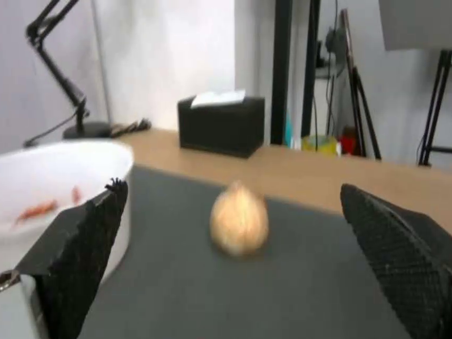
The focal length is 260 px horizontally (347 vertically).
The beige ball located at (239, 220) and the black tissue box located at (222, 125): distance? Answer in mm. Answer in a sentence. The distance from the beige ball located at (239, 220) to the black tissue box located at (222, 125) is 329 mm.
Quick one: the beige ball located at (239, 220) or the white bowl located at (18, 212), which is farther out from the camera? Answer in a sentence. Comparing the beige ball located at (239, 220) and the white bowl located at (18, 212), the more distant object is the white bowl.
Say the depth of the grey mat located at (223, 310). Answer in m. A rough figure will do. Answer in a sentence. The grey mat located at (223, 310) lies at roughly 0.27 m from the camera.
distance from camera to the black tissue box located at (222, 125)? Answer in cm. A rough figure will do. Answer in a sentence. The depth of the black tissue box located at (222, 125) is 61 cm.
